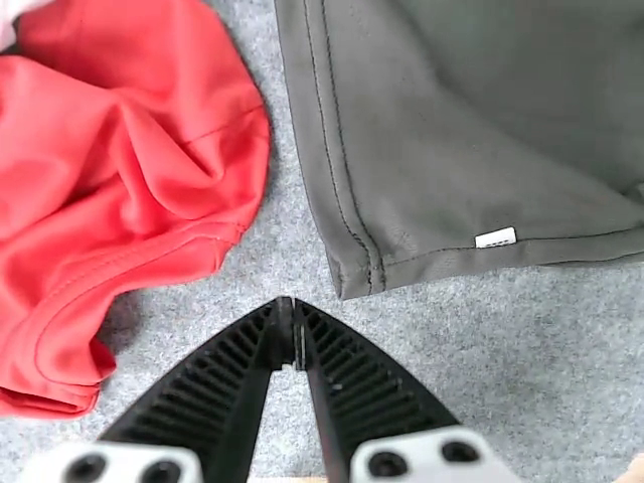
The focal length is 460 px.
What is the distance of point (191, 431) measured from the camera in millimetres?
82

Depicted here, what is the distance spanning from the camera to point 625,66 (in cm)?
18.8

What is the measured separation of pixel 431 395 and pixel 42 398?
0.661 ft

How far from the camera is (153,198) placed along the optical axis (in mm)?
187

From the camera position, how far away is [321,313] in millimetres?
121

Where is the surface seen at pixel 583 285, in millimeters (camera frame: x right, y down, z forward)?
(125, 23, 210)

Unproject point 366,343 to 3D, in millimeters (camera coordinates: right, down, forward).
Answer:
(13, 25, 106)

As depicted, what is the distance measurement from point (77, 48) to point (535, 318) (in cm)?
22.7

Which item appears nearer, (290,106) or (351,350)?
(351,350)

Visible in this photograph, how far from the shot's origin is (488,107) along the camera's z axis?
0.195 metres

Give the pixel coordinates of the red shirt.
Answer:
(121, 172)

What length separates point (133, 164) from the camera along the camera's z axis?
181 millimetres

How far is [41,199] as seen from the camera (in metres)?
0.180

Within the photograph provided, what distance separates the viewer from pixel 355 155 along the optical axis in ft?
0.663

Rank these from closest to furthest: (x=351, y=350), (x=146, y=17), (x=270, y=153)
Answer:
(x=351, y=350) → (x=146, y=17) → (x=270, y=153)

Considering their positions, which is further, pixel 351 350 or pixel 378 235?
pixel 378 235

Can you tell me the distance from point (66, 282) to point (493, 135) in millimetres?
191

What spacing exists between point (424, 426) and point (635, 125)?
18.2 centimetres
